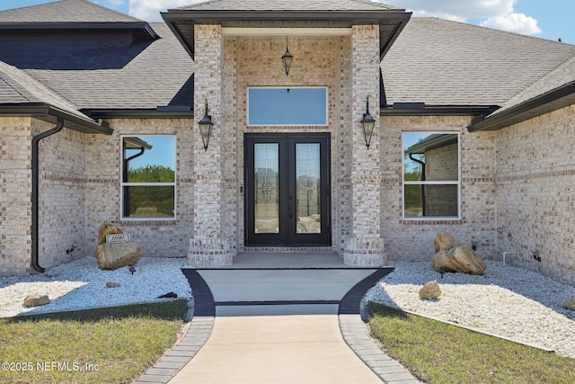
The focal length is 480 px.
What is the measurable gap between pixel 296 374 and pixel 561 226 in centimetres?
642

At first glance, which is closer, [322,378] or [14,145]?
[322,378]

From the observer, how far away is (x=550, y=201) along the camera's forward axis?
8.84 m

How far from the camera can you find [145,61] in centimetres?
1361

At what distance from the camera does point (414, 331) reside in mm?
5422

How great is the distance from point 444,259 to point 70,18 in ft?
44.5

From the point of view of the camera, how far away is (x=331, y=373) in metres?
4.31

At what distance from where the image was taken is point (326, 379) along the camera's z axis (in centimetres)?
420

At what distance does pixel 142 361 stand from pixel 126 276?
15.0ft

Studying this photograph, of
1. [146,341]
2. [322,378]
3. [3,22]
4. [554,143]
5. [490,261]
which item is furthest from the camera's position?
[3,22]

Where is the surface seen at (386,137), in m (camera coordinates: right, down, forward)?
(2.31, -1.27, 11.06)

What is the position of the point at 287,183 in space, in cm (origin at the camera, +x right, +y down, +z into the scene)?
(-1, -22, 1152)

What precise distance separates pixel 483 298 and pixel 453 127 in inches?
198

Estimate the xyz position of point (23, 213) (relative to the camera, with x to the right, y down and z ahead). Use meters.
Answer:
(-5.01, 0.41, 9.03)

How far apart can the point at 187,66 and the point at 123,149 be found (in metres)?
3.27

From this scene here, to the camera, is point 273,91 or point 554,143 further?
point 273,91

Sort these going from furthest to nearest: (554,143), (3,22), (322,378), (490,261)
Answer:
1. (3,22)
2. (490,261)
3. (554,143)
4. (322,378)

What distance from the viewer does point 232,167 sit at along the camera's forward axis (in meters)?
11.1

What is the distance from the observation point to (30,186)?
9047 millimetres

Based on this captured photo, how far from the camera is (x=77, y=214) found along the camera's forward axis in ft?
35.9

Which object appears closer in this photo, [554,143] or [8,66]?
[554,143]

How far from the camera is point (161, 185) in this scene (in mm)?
11500

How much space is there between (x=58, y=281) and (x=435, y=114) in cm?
857
